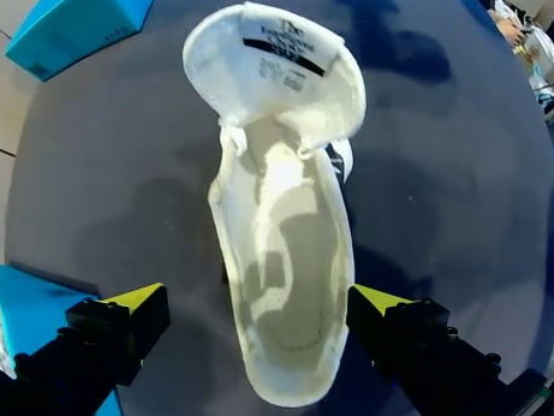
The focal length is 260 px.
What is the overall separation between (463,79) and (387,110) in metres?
0.138

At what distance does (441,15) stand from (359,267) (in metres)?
0.398

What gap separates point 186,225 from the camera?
241 millimetres

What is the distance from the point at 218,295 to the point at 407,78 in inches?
12.19

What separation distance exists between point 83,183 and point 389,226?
14.50 inches

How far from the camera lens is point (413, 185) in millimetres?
222

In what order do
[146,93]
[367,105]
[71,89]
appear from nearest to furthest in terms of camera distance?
[367,105] → [146,93] → [71,89]

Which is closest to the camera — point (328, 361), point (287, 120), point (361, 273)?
point (328, 361)

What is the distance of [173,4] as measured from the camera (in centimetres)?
30.5

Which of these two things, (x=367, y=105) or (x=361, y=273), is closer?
(x=361, y=273)

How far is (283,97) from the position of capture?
0.398 feet

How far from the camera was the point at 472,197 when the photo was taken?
0.211m

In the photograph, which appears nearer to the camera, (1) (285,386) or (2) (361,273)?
(1) (285,386)

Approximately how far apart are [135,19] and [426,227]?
1.629 feet

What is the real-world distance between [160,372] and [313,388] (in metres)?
0.211

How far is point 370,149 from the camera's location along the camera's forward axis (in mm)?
232

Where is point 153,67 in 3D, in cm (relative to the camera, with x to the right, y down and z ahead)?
(-16.9, -19.2, 28.2)

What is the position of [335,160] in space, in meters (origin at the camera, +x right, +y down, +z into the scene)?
(0.045, -0.035, 0.187)

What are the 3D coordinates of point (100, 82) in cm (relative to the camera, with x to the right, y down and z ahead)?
(-27.8, -19.7, 29.5)

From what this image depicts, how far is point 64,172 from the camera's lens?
10.87 inches

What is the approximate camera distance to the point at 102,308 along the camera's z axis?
2.56 inches

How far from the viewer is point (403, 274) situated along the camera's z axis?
211mm

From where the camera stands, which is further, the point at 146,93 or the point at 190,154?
the point at 146,93
